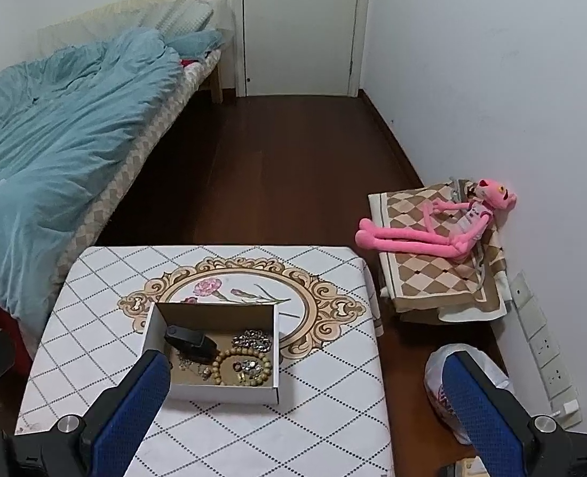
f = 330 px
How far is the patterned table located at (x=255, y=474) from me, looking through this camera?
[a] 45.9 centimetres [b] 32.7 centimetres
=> [b]
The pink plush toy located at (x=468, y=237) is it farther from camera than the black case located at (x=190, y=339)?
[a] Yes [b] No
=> [a]
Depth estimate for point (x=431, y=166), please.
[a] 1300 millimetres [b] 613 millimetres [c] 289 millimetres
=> [a]
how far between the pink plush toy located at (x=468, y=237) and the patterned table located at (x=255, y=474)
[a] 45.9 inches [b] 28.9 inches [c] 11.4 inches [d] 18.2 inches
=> [b]
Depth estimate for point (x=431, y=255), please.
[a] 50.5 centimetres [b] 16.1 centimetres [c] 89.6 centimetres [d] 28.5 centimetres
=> [c]
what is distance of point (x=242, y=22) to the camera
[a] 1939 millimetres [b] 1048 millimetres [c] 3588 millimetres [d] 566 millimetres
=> [a]
